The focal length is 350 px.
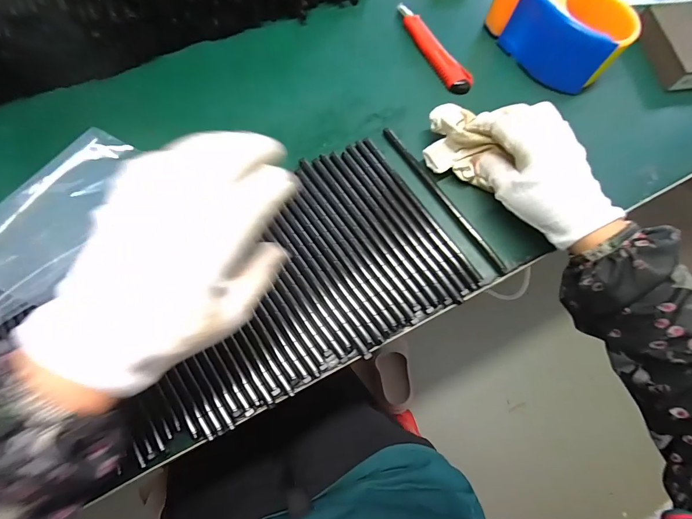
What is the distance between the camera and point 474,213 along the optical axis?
0.32 m

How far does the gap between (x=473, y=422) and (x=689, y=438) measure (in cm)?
89.9

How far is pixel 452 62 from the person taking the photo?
0.37 metres

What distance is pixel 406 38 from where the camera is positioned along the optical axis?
0.39 meters

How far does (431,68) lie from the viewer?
14.82 inches

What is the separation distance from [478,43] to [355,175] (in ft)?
0.77

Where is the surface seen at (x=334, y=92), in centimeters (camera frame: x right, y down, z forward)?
(-1.3, -17.9, 37.3)

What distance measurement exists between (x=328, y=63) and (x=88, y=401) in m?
0.38

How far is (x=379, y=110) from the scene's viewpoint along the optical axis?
1.175ft

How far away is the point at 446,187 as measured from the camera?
329 mm

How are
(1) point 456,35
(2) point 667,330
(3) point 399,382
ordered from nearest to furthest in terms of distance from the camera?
(2) point 667,330 → (1) point 456,35 → (3) point 399,382

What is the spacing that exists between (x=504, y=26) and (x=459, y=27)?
55 mm

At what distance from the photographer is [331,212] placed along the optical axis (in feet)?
1.02

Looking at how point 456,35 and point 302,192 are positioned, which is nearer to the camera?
point 302,192

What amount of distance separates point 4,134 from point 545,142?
1.722 ft

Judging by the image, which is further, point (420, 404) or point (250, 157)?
point (420, 404)

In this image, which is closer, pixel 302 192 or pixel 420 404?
pixel 302 192

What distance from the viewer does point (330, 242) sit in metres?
0.30

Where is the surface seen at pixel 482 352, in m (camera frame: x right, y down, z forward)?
(0.406, 0.279, 1.038)

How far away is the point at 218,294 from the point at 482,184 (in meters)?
0.25

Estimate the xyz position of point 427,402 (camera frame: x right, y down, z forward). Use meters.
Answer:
(0.263, 0.463, 1.124)

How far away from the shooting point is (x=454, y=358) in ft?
3.58

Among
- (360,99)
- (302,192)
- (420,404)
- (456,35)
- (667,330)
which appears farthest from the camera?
(420,404)
